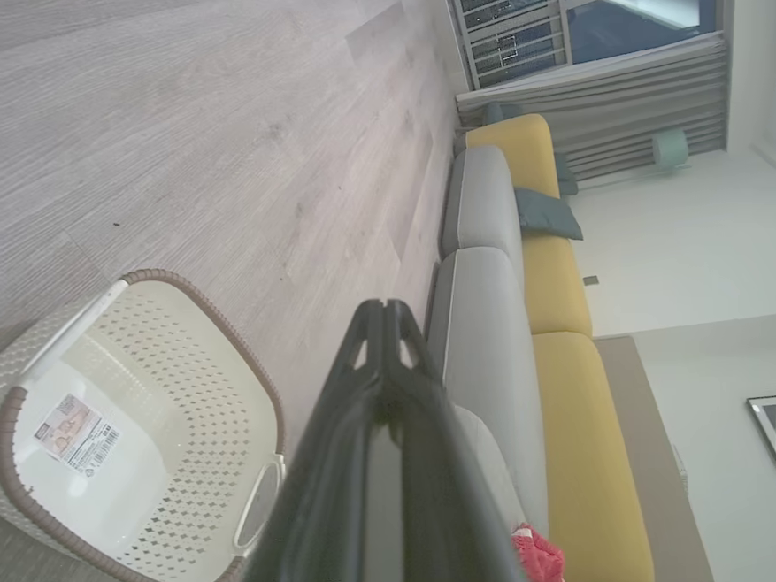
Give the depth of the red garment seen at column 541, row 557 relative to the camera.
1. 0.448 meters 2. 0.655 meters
2

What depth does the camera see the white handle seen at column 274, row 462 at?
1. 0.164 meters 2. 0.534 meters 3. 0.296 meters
2

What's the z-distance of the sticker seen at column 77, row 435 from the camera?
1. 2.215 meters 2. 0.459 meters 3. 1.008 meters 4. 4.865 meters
2

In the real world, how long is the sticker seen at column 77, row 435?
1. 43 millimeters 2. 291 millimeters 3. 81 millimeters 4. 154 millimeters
3

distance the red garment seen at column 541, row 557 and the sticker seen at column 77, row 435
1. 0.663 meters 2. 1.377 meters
1

